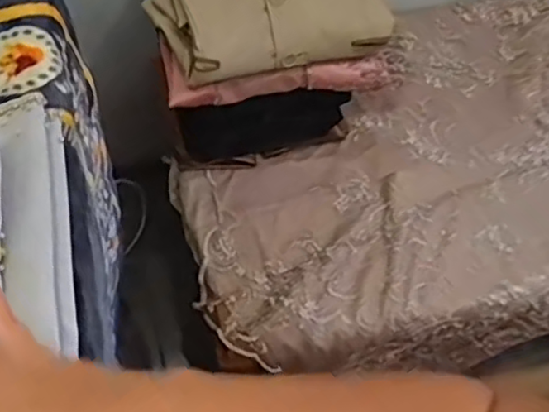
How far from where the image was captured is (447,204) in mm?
1030

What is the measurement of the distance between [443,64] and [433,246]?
34.0cm

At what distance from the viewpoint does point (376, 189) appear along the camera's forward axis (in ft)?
3.388

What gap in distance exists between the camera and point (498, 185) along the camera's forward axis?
1049 millimetres

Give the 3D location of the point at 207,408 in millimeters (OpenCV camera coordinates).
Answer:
(-34, 94, 321)

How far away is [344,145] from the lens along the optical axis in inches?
42.25

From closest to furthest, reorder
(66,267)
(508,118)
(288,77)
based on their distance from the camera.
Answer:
(66,267), (288,77), (508,118)

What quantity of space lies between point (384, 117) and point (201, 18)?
40.0 cm

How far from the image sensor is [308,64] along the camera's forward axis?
0.900 m

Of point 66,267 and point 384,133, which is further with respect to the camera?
point 384,133

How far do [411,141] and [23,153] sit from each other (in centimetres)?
73.3

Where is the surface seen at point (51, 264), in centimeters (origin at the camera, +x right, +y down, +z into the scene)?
(-15.3, 4.0, 43.2)

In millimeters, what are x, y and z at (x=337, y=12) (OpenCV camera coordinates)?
(86, -267, 886)

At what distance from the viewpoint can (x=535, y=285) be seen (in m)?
0.996

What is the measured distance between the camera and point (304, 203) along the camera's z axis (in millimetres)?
996

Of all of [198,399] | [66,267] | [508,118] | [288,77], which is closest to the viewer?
[198,399]

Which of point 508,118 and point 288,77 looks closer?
point 288,77

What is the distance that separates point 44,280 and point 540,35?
104.1cm

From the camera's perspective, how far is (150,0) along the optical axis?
904 mm

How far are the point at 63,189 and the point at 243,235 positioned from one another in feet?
1.662

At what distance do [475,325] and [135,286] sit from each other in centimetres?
70.6

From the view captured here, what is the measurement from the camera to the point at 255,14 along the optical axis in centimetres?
83.9
